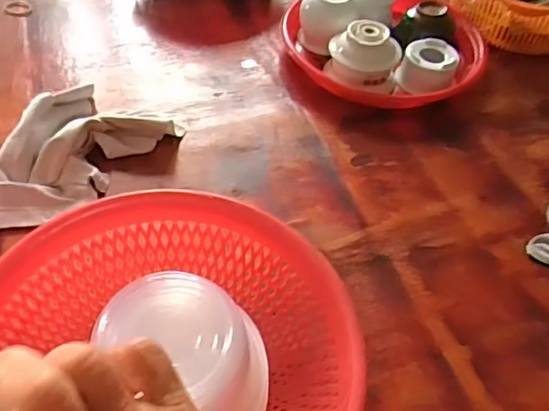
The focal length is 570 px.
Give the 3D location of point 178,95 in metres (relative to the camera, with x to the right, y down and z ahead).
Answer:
(-0.112, -0.128, 0.661)

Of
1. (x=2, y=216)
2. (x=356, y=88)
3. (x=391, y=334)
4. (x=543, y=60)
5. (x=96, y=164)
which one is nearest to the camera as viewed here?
(x=391, y=334)

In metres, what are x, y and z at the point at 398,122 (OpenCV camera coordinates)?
(0.141, -0.095, 0.652)

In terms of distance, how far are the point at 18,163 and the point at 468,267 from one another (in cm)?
43.1

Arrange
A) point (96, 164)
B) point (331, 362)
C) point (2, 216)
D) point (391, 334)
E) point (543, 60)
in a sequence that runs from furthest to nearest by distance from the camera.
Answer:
point (543, 60)
point (96, 164)
point (2, 216)
point (391, 334)
point (331, 362)

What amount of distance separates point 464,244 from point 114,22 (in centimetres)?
51.6

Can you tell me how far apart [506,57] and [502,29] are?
0.044 metres

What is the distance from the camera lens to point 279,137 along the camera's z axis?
0.626 meters

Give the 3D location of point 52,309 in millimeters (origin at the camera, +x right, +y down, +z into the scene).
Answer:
(-169, 79, 428)

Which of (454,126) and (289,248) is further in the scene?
(454,126)

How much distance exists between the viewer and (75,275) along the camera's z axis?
1.433 feet

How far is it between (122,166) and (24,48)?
0.771ft

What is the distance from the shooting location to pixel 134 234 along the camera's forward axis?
0.450 m

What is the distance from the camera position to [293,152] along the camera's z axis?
24.16 inches

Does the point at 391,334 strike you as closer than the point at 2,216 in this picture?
Yes

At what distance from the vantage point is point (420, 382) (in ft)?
1.478

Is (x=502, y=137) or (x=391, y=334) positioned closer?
(x=391, y=334)

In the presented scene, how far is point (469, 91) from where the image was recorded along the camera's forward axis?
682 millimetres

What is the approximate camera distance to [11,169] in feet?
1.744

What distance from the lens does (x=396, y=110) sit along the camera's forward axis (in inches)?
26.03

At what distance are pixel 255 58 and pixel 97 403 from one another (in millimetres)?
571

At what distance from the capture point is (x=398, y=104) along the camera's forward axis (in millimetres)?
644

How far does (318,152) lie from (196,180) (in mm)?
135
